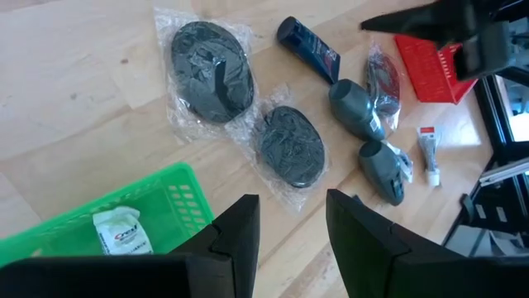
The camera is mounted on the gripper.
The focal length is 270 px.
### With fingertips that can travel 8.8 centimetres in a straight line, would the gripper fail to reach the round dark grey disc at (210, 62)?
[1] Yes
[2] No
1

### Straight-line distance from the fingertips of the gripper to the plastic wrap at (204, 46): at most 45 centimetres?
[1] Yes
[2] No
1

